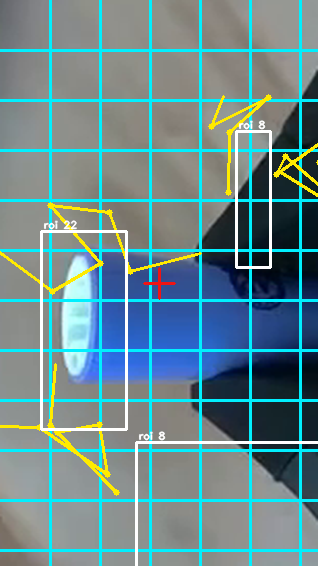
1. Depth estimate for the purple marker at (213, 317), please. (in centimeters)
about 8.9 cm
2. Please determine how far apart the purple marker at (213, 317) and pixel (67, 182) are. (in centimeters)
about 5.9 cm
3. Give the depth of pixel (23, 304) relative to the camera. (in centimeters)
about 13.1 cm
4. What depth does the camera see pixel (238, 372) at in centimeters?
about 9.0 cm
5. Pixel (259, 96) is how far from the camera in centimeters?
about 14.7 cm
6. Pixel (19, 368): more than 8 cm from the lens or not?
yep
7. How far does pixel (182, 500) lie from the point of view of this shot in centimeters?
about 13.3 cm
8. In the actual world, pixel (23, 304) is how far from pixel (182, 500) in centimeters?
about 5.1 cm
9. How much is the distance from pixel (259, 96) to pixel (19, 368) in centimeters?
about 7.5 cm
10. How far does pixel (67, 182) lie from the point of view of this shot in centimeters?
about 13.6 cm
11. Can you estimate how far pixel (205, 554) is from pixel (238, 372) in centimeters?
about 6.1 cm
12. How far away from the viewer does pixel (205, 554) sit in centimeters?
about 13.2 cm
